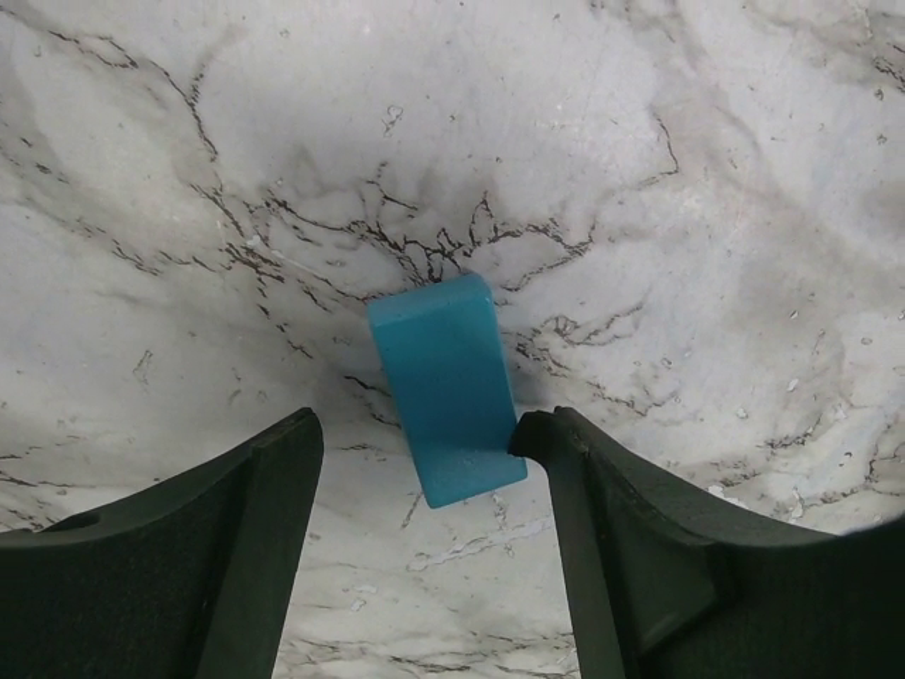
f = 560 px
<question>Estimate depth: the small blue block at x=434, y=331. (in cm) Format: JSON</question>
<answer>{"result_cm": 13.1}</answer>
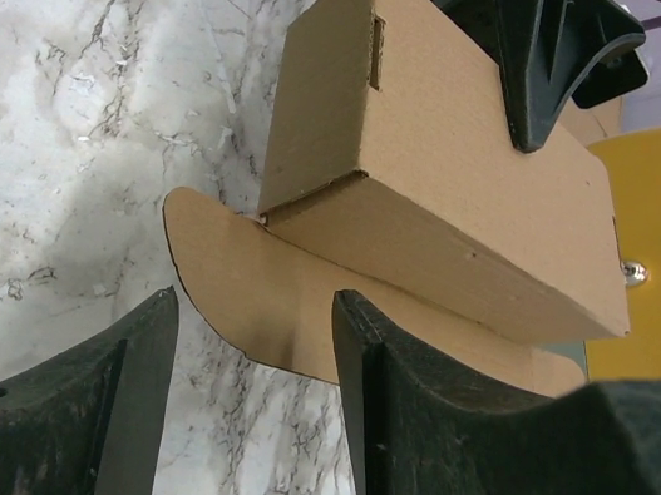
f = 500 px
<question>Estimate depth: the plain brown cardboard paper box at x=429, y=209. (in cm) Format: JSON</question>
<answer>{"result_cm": 15.2}</answer>
